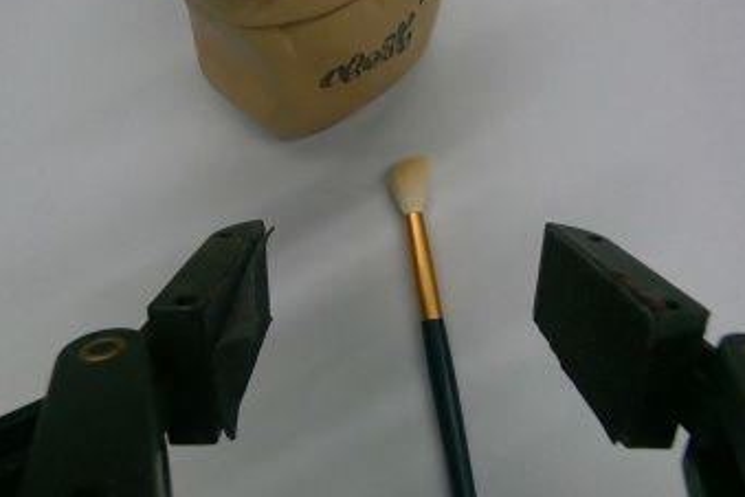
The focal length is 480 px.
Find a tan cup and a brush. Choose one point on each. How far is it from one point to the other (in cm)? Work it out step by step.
Tan cup: at (308, 47), depth ~ 12.5 cm
Brush: at (407, 172), depth ~ 16.7 cm
Gap in the image plane ~ 4.1 cm
Depth gap = 16.7 - 12.5 = 4.2 cm
Distance = sqrt(gap in the image plane**2 + depth gap**2) = sqrt(4.1**2 + 4.2**2) = 5.9 cm
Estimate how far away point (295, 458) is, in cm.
15.2
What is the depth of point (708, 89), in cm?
16.9
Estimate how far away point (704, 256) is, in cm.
15.7
